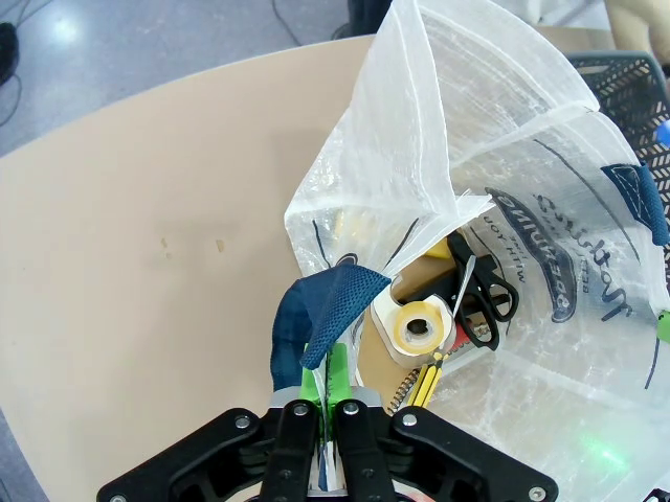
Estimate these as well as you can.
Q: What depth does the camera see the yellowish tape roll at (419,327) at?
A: About 13 in from the camera.
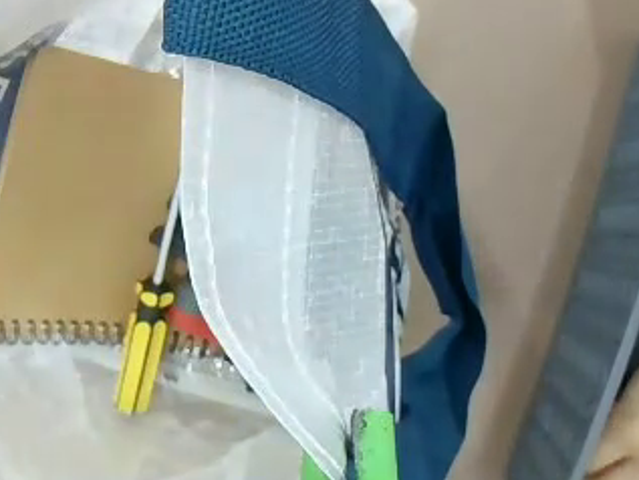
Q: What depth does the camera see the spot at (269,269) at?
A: About 5 in from the camera.
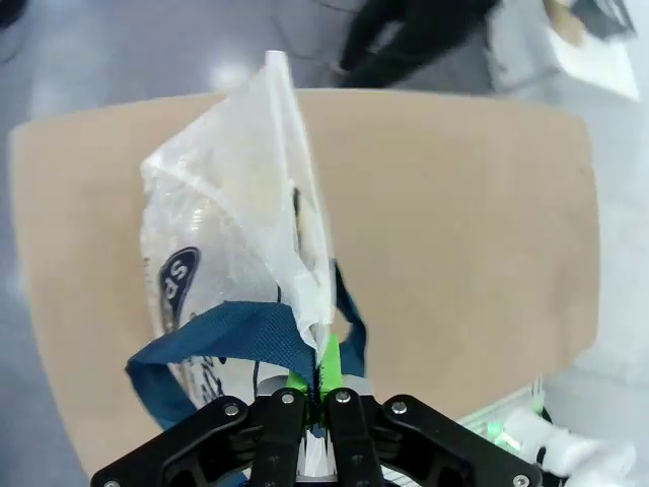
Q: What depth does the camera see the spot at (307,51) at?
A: About 56 in from the camera.
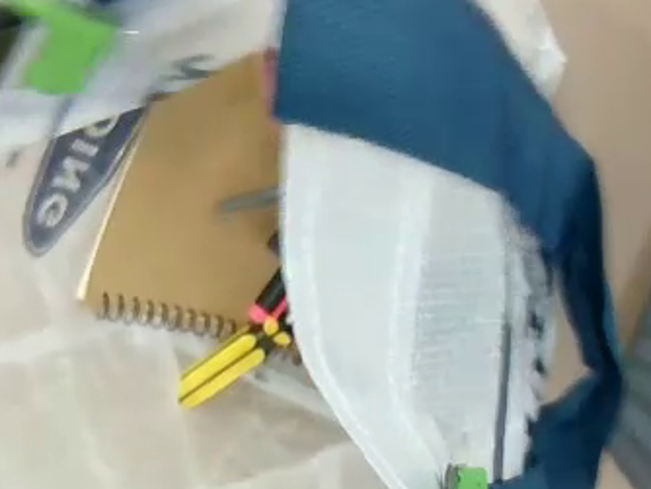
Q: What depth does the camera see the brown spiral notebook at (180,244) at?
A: About 15 in from the camera.
